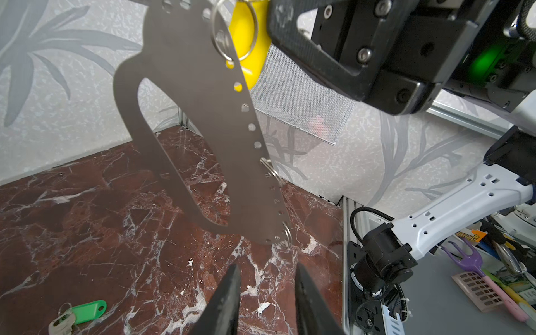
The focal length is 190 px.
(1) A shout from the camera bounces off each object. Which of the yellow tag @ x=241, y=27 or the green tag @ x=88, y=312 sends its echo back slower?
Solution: The green tag.
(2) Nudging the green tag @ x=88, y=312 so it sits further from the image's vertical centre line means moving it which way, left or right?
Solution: Left.
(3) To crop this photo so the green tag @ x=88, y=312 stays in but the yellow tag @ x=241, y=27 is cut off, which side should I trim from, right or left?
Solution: Right.
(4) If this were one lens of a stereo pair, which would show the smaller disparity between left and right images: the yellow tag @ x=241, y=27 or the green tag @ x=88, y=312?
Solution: The green tag.
